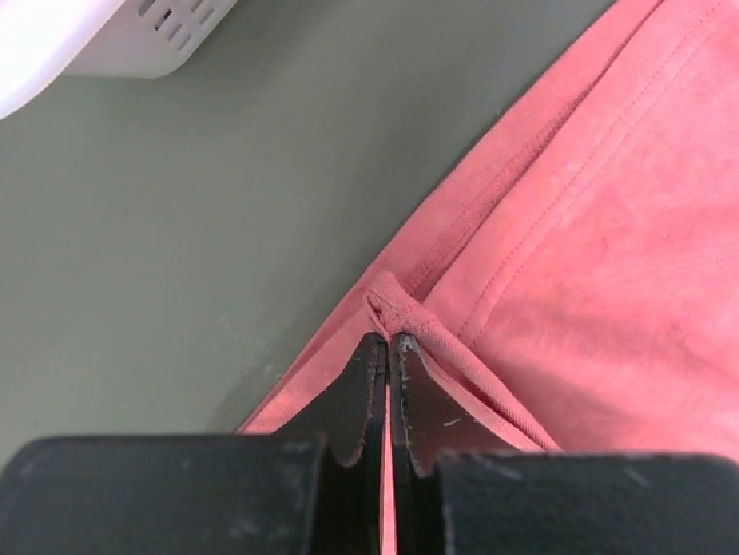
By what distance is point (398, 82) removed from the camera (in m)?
0.179

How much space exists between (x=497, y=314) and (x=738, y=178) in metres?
0.096

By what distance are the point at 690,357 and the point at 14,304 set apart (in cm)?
24.0

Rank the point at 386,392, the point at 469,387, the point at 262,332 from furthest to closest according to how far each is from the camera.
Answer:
the point at 262,332
the point at 469,387
the point at 386,392

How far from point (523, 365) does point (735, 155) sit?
0.104 meters

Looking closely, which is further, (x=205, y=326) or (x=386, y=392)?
(x=205, y=326)

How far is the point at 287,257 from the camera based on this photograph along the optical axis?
184mm

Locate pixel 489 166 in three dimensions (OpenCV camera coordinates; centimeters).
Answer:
(4.1, -3.8, 17.9)

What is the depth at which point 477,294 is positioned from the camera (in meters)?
0.179

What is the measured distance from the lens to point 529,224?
0.178m

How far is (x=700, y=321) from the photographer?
178 millimetres

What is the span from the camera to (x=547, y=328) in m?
0.179

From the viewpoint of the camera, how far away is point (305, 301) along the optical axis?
0.606 feet

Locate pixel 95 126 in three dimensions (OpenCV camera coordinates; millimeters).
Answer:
(-95, -53, 183)

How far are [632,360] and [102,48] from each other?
18.1 centimetres

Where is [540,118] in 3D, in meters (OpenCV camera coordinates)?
(0.059, -0.055, 0.177)

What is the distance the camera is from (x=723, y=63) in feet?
0.570

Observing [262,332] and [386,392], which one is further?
[262,332]

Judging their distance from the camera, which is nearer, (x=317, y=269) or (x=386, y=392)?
(x=386, y=392)

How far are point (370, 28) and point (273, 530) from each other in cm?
17.8

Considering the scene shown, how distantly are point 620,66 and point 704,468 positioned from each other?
17.7 centimetres

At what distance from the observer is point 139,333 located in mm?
187

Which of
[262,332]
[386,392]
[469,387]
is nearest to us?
[386,392]
